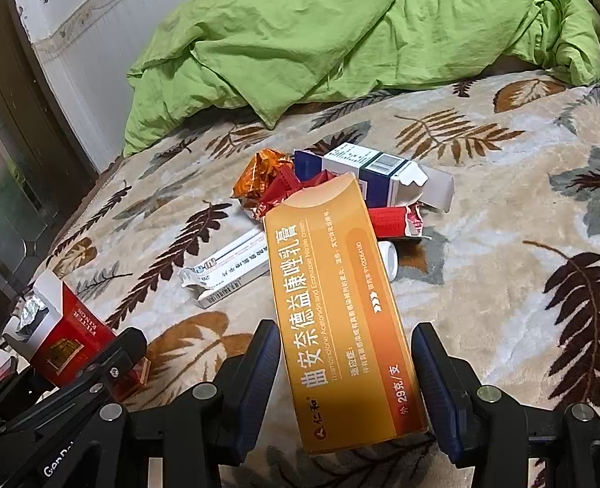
* **point 599,267 depth estimate:** 15.9cm
* **far object the orange box at 338,327 vs the green duvet at 350,30:** The green duvet
* **point 420,101 depth (from camera):** 44.9cm
* **camera proximity point 153,142 vs point 254,185:** Point 254,185
* **front-most of point 181,69, point 399,171:** Point 399,171
* **point 201,212 depth (from camera):** 40.3cm
